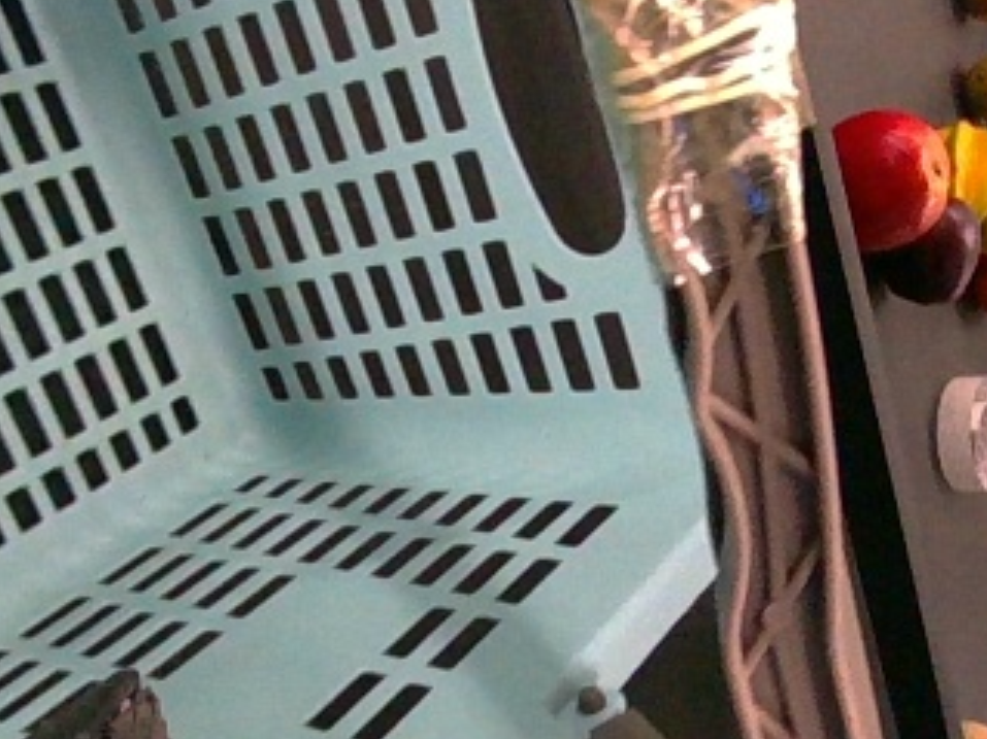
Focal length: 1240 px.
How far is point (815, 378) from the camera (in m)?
0.119
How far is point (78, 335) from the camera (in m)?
0.397
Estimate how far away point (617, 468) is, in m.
0.370
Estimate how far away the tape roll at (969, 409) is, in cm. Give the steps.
Physical size ≈ 10.2 cm
Edges: (971, 378), (971, 493)
Apparent size = 493 - 378 = 115 px
Depth = focal length * physical size / apparent size = 1240 * 10.2 / 115 = 110.0 cm
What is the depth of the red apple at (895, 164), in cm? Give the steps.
Physical size ≈ 9.3 cm
Edges: (883, 111), (912, 240)
Apparent size = sqrt((912 - 883)^2 + (240 - 111)^2) = 132 px
Depth = focal length * physical size / apparent size = 1240 * 9.3 / 132 = 87.4 cm
